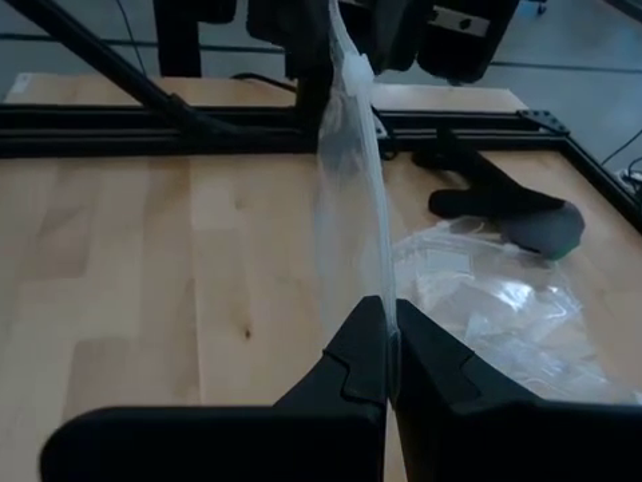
distance camera the spot at (x=28, y=142)

17.8 inches

Is the spot at (x=126, y=146) nearer to the camera than the spot at (x=123, y=225), or the other way round?

the spot at (x=123, y=225)

Given 8 inches, is the spot at (x=611, y=265) nearer the camera than that? Yes or no?

no

What's the straight distance from the spot at (x=611, y=265) over to the spot at (x=265, y=200)?

15.1 inches

Estimate the distance between the camera and the spot at (x=265, y=200).

18.0 inches

